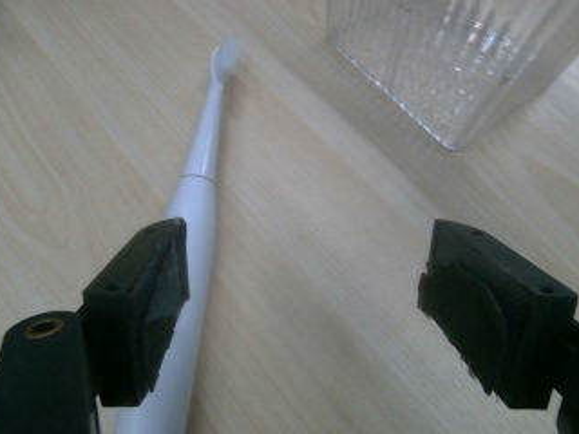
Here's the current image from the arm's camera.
Question: How far back from the lens is the box at pixel (456, 55), in inches?
Answer: 5.9 in

Question: Tell me the distance from the camera to the toothbrush at pixel (199, 172). (Unit: inches)
Answer: 6.6 in

Question: Quick one: depth of pixel (395, 29), in inches?
Answer: 6.6 in

